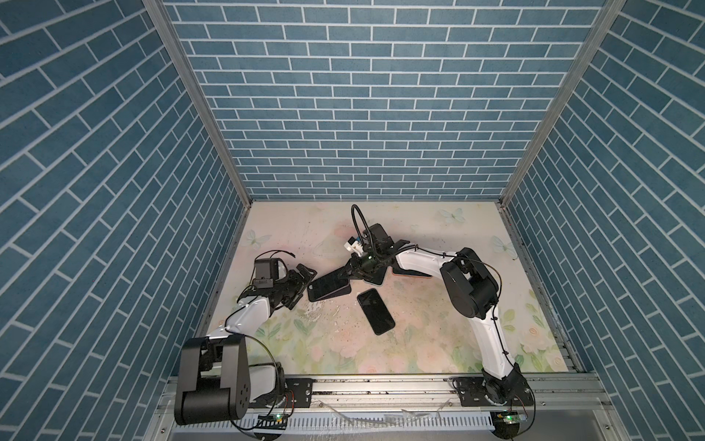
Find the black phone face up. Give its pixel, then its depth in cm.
(379, 319), 88.7 cm
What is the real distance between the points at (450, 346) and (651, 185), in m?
0.65
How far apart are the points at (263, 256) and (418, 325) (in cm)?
53.1
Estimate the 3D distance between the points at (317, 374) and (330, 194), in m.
0.74
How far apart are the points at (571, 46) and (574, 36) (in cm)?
2.7
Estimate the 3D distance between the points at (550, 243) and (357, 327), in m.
0.75
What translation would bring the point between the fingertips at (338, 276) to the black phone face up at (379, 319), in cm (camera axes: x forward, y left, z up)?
-2.4, -13.6, -13.4
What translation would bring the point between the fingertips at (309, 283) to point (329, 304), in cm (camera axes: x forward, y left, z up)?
1.5, -6.6, -7.6
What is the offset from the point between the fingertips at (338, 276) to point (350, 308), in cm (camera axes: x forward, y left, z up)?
0.1, -3.8, -10.8
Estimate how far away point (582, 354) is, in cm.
83.6
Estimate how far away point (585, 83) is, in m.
0.83
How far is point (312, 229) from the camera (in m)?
1.13
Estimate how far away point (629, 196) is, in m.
0.68
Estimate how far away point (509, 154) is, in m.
1.09
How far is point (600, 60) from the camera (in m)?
0.77
